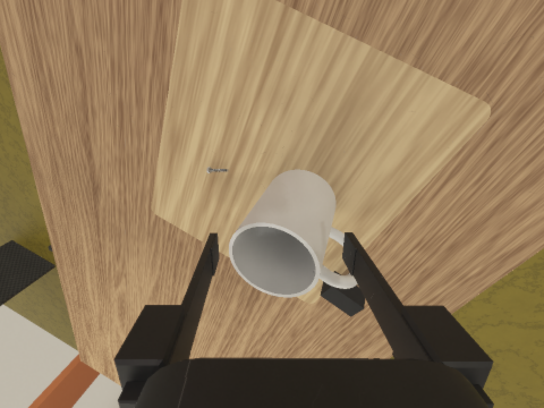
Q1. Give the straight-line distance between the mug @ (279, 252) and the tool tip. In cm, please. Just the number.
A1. 10.3

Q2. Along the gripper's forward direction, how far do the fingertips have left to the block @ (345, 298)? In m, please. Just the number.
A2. 0.096

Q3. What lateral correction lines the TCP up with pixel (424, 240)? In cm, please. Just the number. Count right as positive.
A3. 13.8

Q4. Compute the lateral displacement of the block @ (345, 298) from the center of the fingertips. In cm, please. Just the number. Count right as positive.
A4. 7.8

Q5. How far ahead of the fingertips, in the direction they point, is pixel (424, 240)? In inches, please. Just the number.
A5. 3.3

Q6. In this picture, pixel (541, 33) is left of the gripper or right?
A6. right

